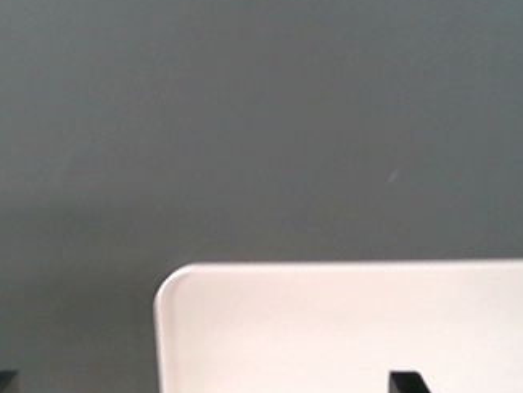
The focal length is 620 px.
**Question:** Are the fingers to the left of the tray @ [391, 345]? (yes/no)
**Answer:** yes

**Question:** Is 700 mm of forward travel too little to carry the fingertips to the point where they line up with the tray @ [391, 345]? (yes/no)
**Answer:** no

